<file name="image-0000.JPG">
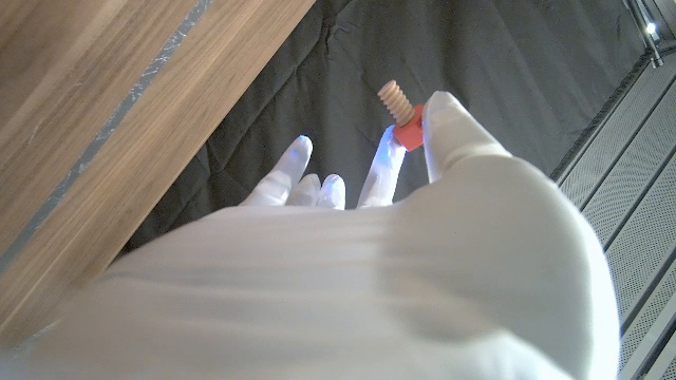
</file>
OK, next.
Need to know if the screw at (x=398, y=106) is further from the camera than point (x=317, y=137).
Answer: No.
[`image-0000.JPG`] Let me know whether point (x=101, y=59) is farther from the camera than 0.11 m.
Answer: Yes.
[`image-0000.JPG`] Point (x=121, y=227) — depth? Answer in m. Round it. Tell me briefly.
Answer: Estimated at 0.45 m.
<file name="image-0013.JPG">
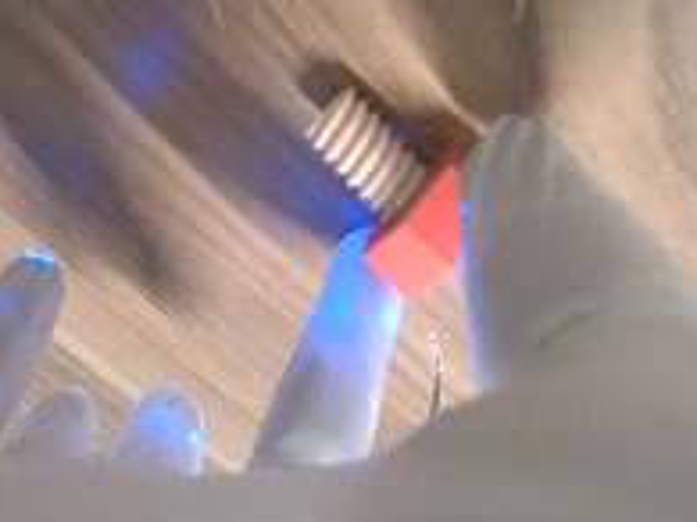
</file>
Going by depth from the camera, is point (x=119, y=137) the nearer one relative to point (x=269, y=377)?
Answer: Yes.
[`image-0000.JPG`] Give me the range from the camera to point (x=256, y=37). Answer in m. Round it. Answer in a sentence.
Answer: It's about 0.42 m away.
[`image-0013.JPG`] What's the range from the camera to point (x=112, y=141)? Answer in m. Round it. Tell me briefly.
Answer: Roughly 0.18 m.
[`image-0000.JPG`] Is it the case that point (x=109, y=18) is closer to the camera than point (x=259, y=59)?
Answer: Yes.
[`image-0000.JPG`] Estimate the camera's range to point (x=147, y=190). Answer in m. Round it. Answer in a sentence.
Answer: I'd say 0.44 m.
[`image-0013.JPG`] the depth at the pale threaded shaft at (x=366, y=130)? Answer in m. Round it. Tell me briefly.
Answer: Around 0.15 m.
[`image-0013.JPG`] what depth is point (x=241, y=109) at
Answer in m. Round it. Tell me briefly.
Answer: Around 0.16 m.
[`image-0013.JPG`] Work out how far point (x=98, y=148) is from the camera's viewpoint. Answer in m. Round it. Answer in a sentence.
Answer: It's 0.19 m away.
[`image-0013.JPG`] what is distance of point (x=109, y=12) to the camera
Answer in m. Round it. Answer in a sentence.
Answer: It's 0.16 m away.
